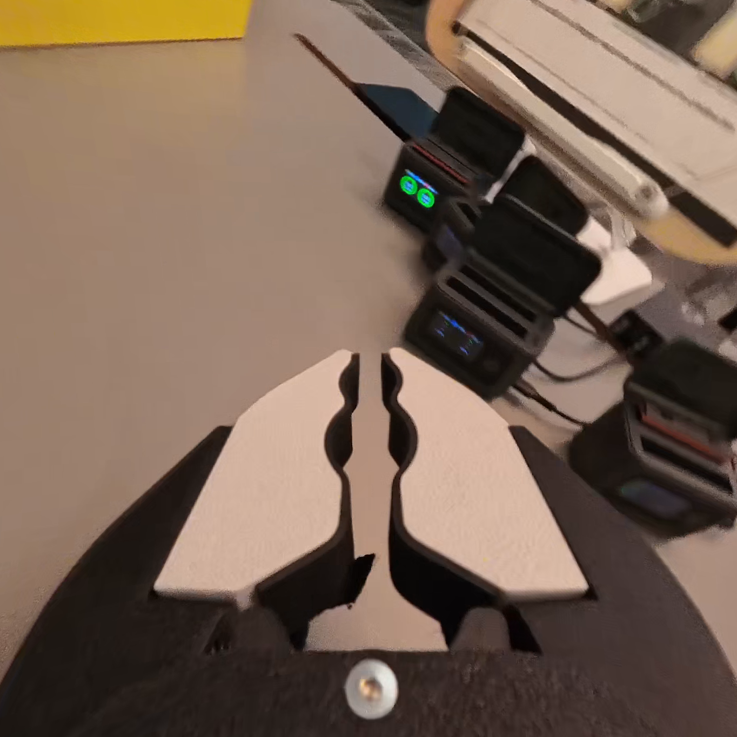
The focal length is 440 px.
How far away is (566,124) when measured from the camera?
0.314m

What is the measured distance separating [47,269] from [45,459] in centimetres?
11.0

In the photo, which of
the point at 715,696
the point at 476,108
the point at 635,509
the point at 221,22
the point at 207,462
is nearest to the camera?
the point at 715,696

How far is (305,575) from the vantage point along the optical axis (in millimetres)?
66

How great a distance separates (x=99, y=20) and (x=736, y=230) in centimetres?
50.9

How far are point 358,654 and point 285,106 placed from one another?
48.8 cm

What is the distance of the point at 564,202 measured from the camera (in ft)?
0.993

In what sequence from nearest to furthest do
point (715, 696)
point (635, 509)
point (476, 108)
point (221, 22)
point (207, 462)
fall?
point (715, 696) < point (207, 462) < point (635, 509) < point (476, 108) < point (221, 22)

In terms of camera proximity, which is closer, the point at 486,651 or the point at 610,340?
the point at 486,651

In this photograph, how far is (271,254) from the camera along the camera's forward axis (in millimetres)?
295

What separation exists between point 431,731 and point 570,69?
1.335ft

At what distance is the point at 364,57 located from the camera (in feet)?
1.995

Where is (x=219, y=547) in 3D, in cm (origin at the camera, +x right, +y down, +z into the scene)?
(-2.4, 2.9, 6.9)

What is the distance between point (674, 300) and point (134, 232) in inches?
17.40

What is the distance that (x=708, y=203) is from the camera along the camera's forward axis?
28.3 cm

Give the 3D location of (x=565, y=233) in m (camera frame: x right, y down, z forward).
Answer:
(0.111, -0.075, 0.247)

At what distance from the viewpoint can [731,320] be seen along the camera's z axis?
1.279 metres

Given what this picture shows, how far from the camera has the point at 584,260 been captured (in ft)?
0.823

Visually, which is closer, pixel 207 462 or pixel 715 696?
pixel 715 696

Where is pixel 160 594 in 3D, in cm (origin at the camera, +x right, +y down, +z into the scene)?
(-3.0, 3.3, 6.2)

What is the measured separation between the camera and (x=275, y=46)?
0.524 m

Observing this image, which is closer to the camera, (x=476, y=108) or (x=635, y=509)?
(x=635, y=509)

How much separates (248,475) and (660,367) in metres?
0.243
